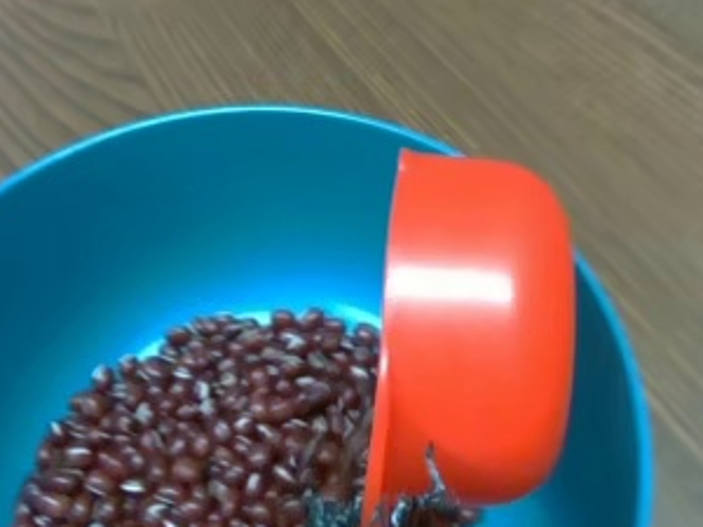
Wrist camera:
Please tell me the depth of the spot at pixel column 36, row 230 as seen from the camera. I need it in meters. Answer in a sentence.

Relative to the camera, the spot at pixel column 36, row 230 sits at a depth of 0.198 m.

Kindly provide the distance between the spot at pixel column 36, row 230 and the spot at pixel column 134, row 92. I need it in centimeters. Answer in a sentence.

The direct distance between the spot at pixel column 36, row 230 and the spot at pixel column 134, row 92 works out to 17.7 cm.

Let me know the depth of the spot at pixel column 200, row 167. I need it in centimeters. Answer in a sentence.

The spot at pixel column 200, row 167 sits 21.1 cm from the camera.

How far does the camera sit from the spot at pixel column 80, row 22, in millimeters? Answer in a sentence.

The camera is separated from the spot at pixel column 80, row 22 by 389 mm.

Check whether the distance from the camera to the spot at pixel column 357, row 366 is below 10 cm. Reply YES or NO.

NO

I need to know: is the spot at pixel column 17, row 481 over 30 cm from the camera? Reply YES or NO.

NO

